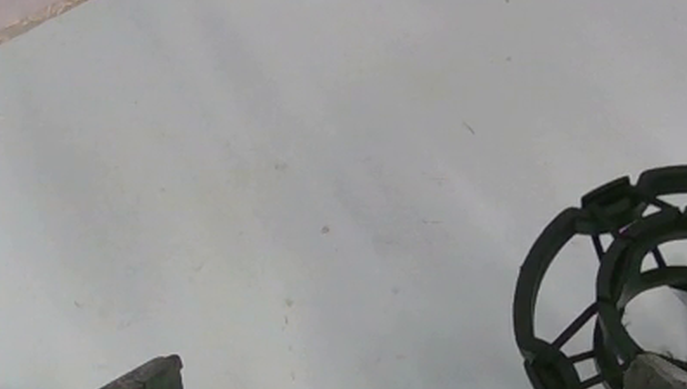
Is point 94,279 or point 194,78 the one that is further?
point 194,78

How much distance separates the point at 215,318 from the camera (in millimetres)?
410

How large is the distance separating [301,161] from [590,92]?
0.584ft

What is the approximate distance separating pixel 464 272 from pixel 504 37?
163 millimetres

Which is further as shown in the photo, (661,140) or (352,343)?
(661,140)

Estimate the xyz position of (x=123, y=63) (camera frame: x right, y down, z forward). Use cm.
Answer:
(-14.1, -8.4, 51.2)

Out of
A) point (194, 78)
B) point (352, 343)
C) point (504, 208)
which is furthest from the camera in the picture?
point (194, 78)

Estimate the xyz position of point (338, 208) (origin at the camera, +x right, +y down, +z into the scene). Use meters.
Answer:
(-0.002, 0.009, 0.432)

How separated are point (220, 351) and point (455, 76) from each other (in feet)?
0.71

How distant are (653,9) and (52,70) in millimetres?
389

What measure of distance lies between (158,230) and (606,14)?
0.31 meters

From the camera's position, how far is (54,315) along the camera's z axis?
426mm

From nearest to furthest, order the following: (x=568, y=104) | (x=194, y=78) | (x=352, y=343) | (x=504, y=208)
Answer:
(x=352, y=343) < (x=504, y=208) < (x=568, y=104) < (x=194, y=78)

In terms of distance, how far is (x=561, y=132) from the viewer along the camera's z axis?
43.4cm

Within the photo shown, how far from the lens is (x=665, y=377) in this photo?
121mm

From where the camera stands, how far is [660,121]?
42.8 cm

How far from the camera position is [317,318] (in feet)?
1.31

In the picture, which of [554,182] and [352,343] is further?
[554,182]

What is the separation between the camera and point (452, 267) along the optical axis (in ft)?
1.32

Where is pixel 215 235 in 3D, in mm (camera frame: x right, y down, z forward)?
(-72, 25, 435)

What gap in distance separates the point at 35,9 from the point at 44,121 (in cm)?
11.1

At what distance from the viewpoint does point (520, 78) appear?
1.503ft

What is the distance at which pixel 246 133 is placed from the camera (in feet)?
1.54
